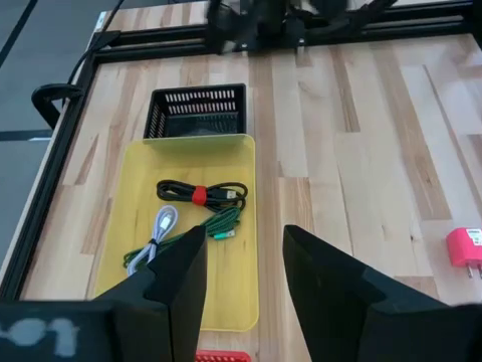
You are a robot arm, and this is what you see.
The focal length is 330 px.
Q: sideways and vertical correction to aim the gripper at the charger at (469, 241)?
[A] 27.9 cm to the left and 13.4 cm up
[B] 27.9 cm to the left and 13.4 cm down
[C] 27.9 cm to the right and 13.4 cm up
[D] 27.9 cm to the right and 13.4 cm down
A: [D] 27.9 cm to the right and 13.4 cm down
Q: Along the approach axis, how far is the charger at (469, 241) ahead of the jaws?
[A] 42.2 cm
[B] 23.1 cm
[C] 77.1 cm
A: [B] 23.1 cm
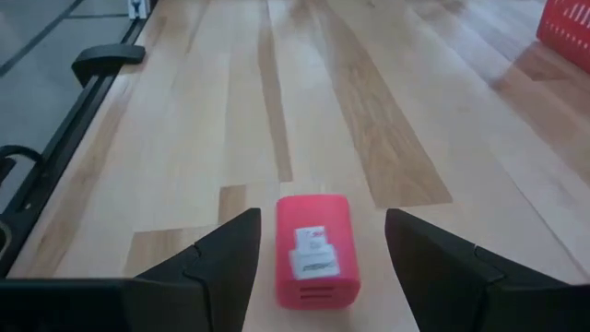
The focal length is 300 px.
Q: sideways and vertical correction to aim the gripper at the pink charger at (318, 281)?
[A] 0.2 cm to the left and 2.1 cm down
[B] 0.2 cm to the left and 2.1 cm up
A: [A] 0.2 cm to the left and 2.1 cm down
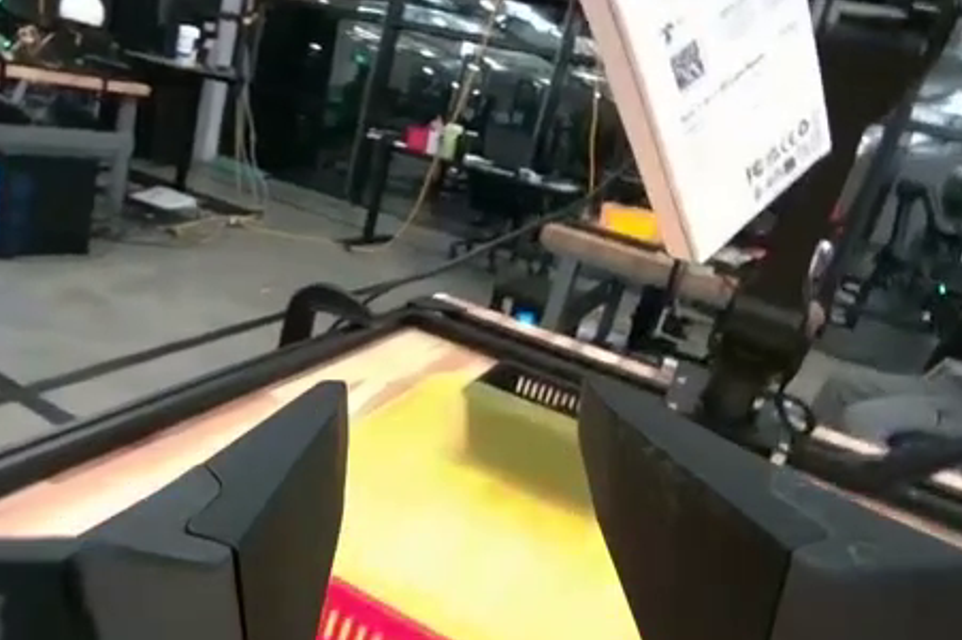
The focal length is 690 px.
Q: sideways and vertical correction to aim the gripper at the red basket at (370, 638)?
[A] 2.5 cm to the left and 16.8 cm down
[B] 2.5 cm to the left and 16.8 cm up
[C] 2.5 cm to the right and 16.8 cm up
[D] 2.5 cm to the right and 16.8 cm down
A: [A] 2.5 cm to the left and 16.8 cm down
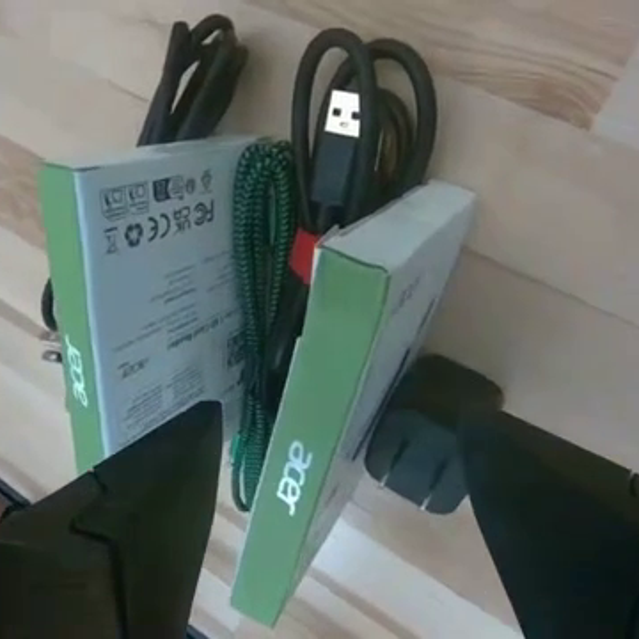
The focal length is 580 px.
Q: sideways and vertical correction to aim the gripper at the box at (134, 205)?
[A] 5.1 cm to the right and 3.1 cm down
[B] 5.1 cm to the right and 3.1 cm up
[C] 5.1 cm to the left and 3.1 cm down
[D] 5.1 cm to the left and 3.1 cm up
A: [D] 5.1 cm to the left and 3.1 cm up
